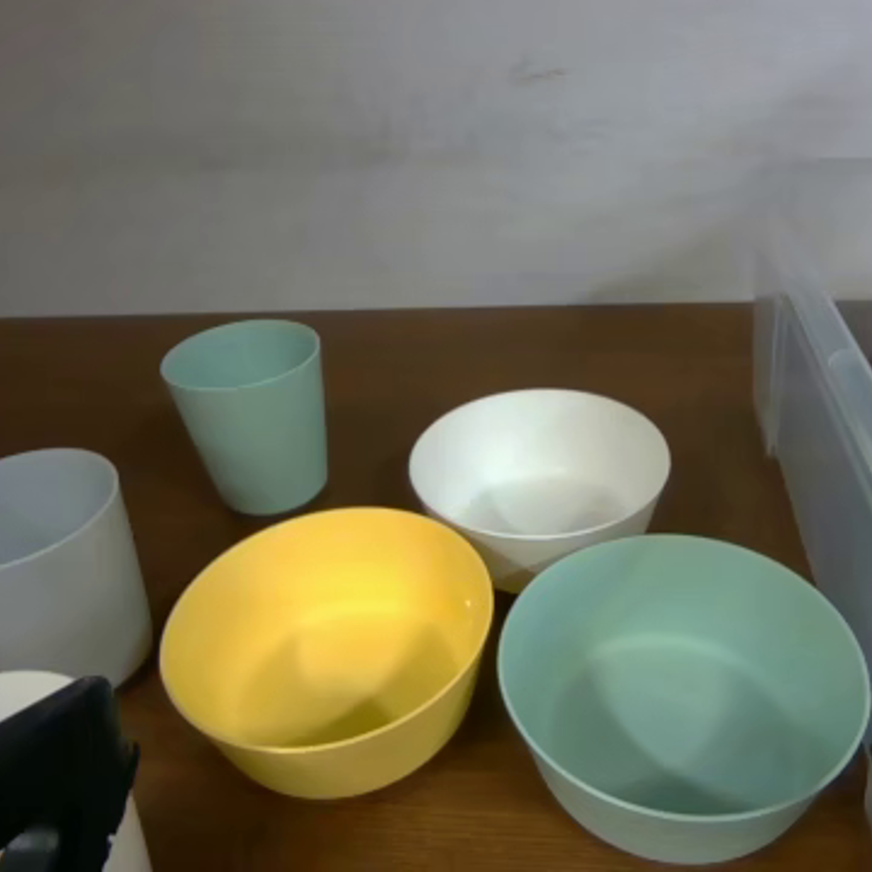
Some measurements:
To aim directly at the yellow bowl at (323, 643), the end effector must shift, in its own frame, down.
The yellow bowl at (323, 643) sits 9 inches from the gripper's fingertips.
